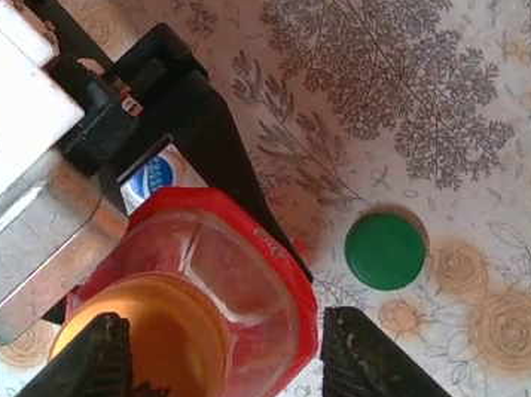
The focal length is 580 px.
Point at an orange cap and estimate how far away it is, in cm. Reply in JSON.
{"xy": [177, 326], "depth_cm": 10.2}
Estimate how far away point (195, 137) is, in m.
0.182
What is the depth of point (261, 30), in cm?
32.7
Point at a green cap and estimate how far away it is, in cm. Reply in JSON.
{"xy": [383, 244], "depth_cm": 30.0}
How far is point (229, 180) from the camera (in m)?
0.184
